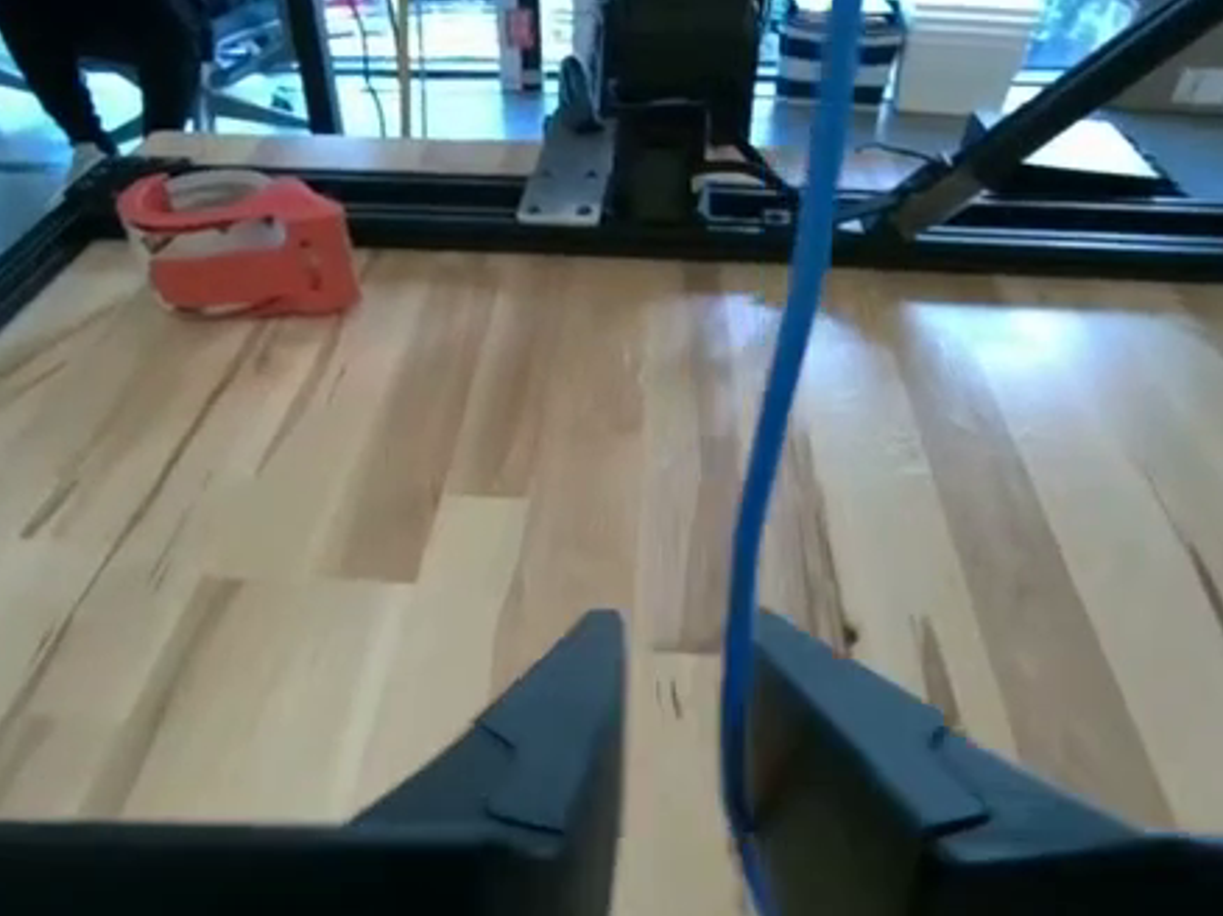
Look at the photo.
(1) Would you mind estimating how wide the red tape roll is (inches)? Return JSON.
Solution: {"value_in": 4.7}
(2) Give me the range from the camera to the red tape roll. Measure in inches. Return JSON.
Solution: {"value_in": 19.3}
